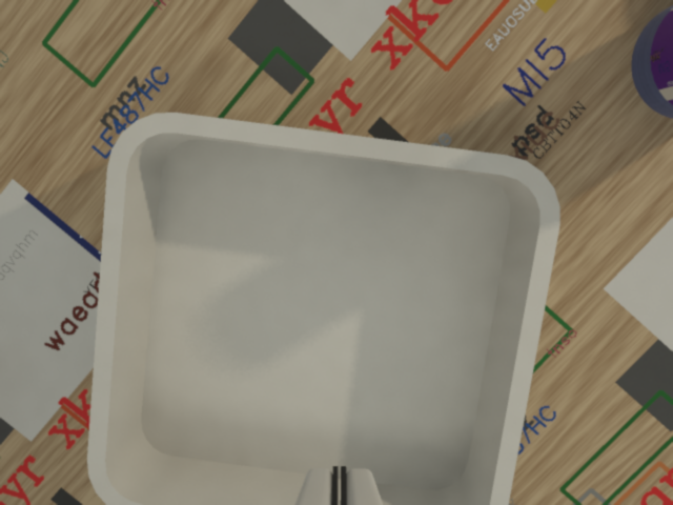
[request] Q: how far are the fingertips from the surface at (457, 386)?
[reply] around 11.8 cm
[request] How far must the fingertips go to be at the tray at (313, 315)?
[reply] around 10.8 cm
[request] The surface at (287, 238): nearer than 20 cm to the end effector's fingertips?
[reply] yes
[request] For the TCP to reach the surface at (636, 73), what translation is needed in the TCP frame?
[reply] right 12.1 cm, up 12.4 cm, forward 10.1 cm
